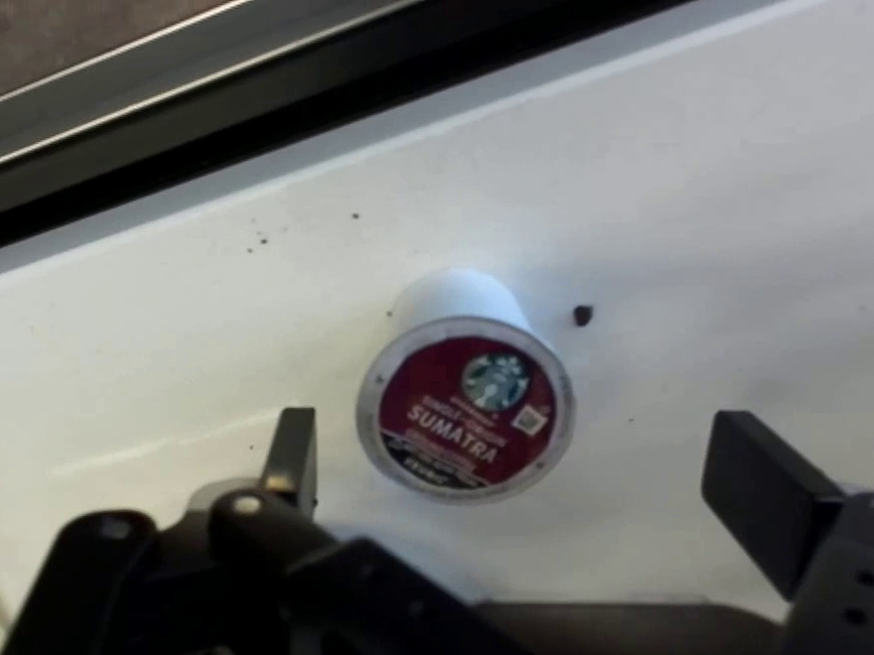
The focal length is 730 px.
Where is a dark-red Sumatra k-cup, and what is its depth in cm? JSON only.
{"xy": [466, 398], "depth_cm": 15.7}
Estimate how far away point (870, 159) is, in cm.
17.4
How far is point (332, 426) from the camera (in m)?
0.219
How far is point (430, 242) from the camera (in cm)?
19.0
